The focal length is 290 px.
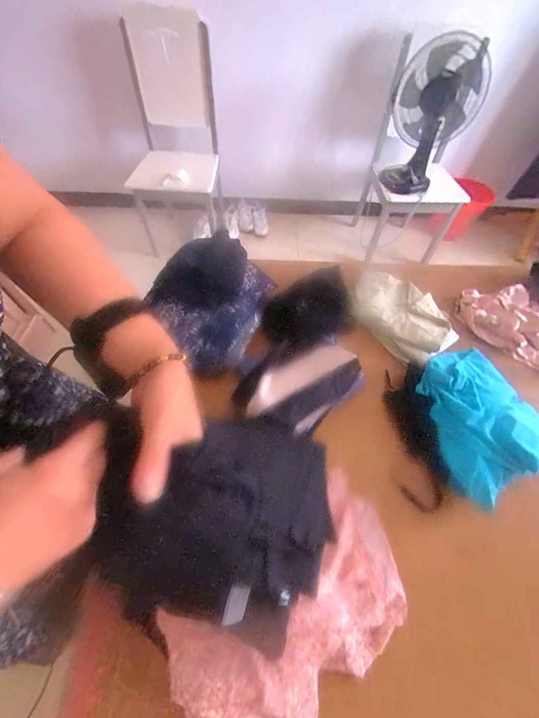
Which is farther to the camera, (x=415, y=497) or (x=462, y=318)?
(x=462, y=318)

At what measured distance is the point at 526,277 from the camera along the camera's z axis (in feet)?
2.752

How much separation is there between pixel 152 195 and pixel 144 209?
88 mm

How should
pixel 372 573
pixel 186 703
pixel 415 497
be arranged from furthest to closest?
1. pixel 415 497
2. pixel 372 573
3. pixel 186 703

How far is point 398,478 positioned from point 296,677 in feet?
1.172

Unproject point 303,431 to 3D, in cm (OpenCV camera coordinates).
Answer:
(6.7, 14.2, 57.3)

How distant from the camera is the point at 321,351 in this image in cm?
65.7

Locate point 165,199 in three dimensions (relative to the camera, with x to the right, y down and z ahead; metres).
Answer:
(-0.558, -0.852, 1.552)

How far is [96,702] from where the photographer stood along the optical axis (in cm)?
40.4

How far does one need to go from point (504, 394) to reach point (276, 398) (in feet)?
1.632

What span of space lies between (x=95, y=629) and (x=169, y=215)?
1.680m

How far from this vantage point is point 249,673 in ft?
1.324

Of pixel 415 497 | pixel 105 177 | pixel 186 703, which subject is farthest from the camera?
pixel 105 177

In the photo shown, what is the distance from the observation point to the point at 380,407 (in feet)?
2.230

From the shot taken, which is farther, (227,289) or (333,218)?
(333,218)

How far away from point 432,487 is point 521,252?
2157 mm

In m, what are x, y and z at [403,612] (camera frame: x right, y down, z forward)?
(0.210, 0.398, 0.454)

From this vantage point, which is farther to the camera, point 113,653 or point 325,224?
point 325,224

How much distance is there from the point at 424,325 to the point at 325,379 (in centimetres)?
31.8

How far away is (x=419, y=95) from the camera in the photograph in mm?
1320

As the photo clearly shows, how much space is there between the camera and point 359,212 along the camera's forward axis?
1946mm

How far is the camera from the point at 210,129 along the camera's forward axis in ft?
4.925

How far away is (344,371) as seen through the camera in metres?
0.621
